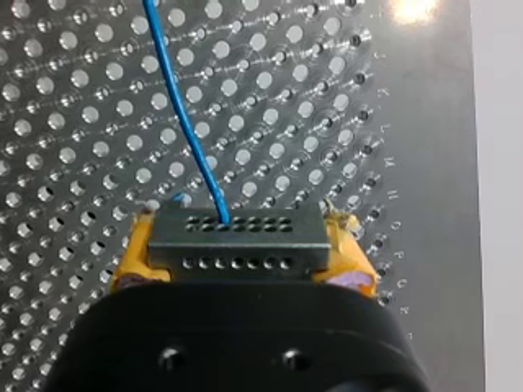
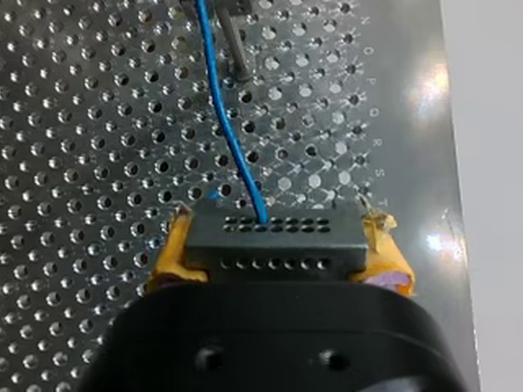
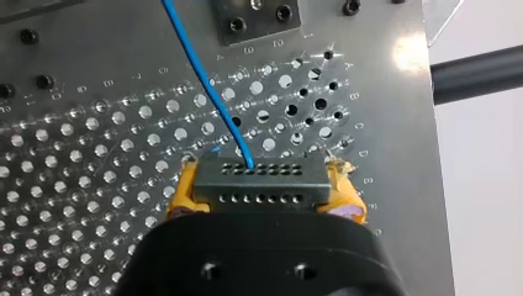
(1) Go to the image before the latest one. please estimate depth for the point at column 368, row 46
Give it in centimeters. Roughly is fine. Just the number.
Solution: 32
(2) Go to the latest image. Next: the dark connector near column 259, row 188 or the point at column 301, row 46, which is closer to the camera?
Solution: dark connector near column 259, row 188
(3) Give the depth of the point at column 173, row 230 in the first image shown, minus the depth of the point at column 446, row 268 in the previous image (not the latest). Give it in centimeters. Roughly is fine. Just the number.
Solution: -20
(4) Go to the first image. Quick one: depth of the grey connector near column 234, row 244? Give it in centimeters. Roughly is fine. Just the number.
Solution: 12
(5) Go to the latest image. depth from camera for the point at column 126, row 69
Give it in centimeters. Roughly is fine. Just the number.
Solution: 25
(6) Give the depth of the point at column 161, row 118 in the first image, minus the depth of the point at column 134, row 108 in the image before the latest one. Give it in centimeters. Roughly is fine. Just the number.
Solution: -5
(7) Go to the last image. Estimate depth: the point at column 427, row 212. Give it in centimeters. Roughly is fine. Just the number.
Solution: 26
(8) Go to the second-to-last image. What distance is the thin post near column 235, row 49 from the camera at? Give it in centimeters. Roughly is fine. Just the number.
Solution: 29
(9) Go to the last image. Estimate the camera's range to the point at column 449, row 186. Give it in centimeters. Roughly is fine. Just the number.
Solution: 29
